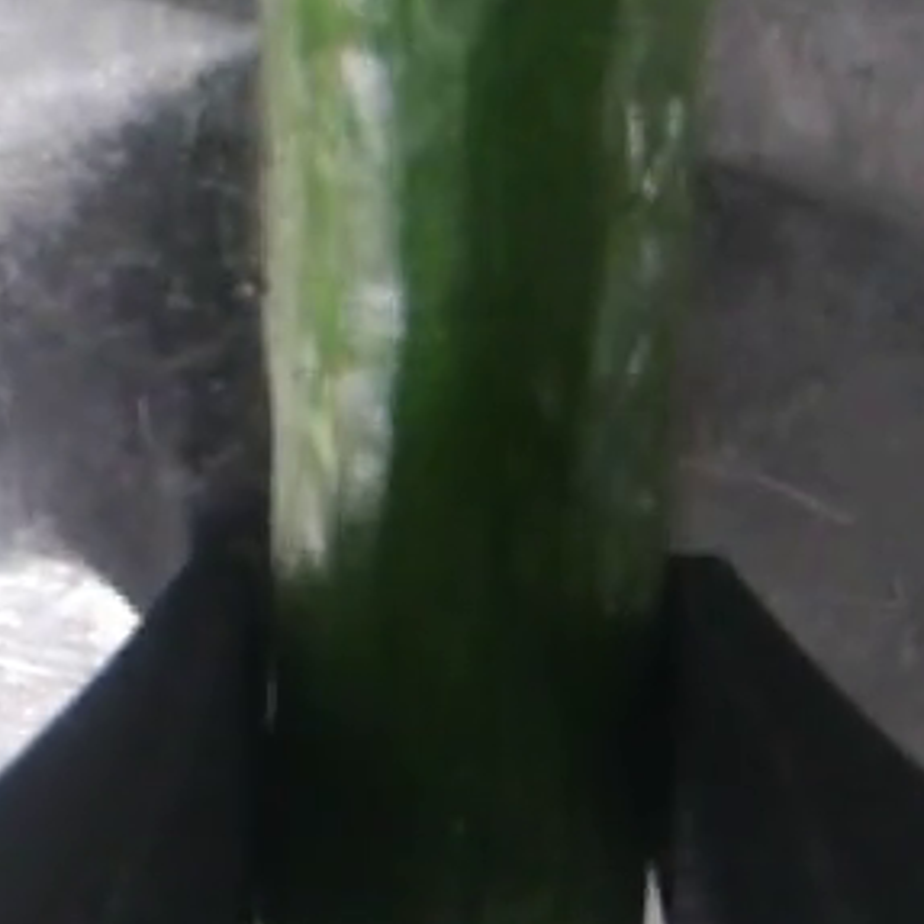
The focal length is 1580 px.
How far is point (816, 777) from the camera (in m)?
0.091
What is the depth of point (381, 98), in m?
0.089
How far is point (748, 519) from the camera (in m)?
0.122
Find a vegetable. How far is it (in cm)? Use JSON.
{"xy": [484, 14], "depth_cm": 8.7}
